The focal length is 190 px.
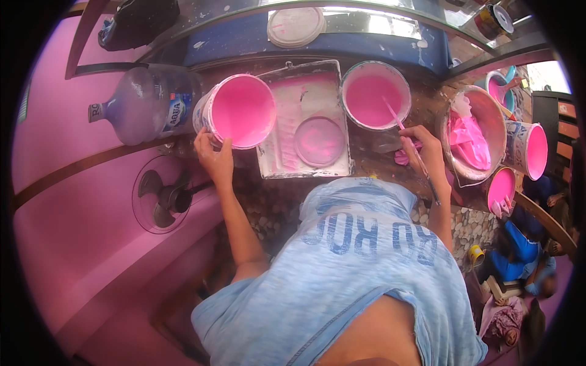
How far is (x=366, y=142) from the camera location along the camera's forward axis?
543mm

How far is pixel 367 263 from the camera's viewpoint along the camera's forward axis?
0.190 metres

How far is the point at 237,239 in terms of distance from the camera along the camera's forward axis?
0.363 m

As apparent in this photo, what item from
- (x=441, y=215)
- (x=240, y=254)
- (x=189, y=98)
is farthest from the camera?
(x=189, y=98)

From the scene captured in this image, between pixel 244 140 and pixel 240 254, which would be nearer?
pixel 240 254

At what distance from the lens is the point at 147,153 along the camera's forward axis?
74.1 centimetres

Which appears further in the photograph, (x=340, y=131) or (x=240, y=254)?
(x=340, y=131)

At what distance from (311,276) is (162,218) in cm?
110.7

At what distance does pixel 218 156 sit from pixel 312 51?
1.289 feet

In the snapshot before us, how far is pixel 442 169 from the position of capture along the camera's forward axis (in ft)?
0.901

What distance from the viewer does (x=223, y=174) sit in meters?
0.350

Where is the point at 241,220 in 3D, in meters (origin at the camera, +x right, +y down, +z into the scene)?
(-0.117, 0.076, 0.373)

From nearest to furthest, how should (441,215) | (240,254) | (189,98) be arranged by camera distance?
(441,215)
(240,254)
(189,98)

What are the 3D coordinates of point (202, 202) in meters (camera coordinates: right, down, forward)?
(-0.675, 0.131, 1.204)

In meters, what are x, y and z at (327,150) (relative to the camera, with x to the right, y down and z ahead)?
(0.084, -0.098, 0.539)

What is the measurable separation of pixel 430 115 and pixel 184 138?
37.24 inches

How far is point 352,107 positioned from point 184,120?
0.538 m

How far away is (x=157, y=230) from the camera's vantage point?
34.29 inches

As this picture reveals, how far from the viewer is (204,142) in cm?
34.8

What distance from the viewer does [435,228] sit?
0.929ft

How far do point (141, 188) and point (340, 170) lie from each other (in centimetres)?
95.1

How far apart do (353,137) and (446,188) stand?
336 millimetres
